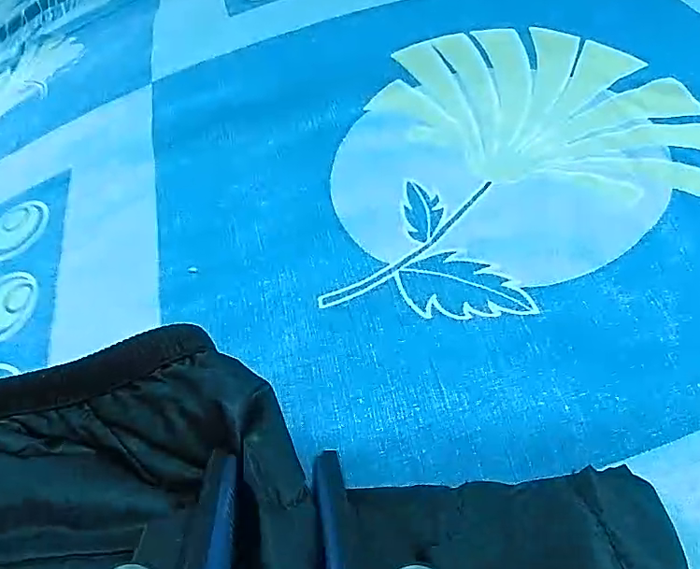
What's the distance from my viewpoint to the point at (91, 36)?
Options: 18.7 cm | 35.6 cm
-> 35.6 cm
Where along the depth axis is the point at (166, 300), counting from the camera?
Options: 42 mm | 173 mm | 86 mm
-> 173 mm
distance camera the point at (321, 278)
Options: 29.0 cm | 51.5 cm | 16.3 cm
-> 16.3 cm
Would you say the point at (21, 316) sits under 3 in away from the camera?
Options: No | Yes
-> No
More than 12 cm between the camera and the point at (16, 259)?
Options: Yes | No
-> Yes
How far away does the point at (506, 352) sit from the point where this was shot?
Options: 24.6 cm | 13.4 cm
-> 13.4 cm
